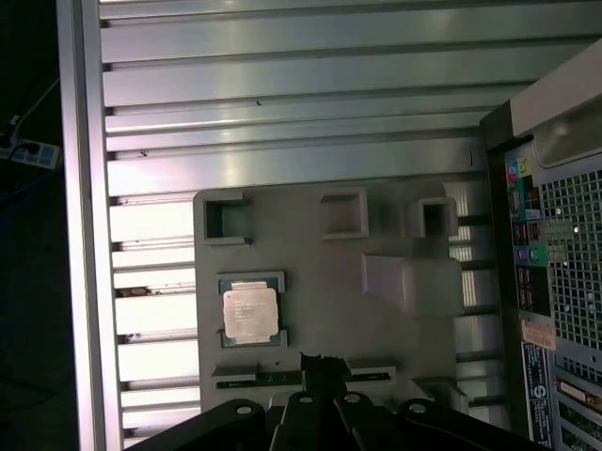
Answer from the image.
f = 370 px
the thin memory stick at <283, 383> depth value: 0.30m
farther of the spot at pixel <172, 97> and the spot at pixel <18, 143>: the spot at pixel <18, 143>
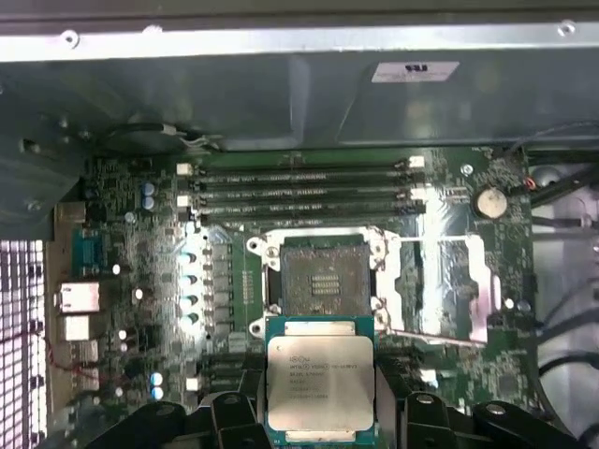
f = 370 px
the case wall at <300, 94> depth value: 0.16m
farther of the cpu at <321, 380> and the spot at pixel <124, 341>: the spot at pixel <124, 341>
